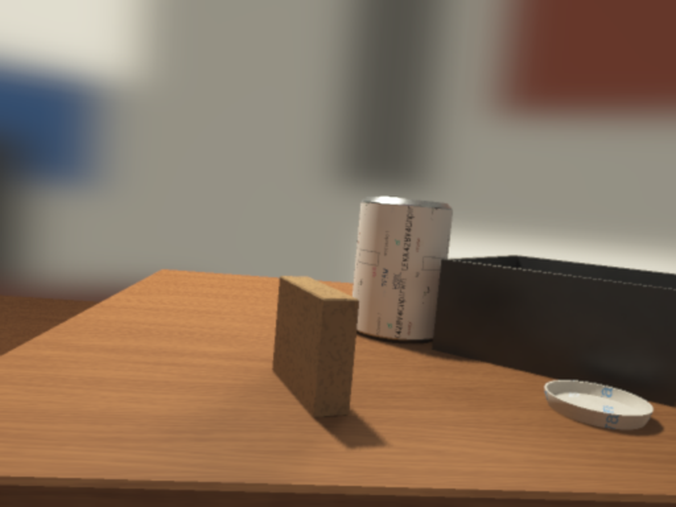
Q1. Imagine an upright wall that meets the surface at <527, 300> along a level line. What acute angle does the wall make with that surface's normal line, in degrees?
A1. 90

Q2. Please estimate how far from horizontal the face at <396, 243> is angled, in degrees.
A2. 90

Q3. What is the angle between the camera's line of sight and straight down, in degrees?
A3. 86

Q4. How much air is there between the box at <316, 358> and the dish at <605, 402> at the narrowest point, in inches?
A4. 4

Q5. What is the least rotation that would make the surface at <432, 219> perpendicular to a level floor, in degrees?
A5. 0

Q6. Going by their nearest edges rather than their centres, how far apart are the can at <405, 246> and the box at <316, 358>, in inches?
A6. 4

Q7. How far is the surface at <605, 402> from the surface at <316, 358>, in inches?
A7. 7

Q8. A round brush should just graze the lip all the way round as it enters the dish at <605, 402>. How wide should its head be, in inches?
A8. 2

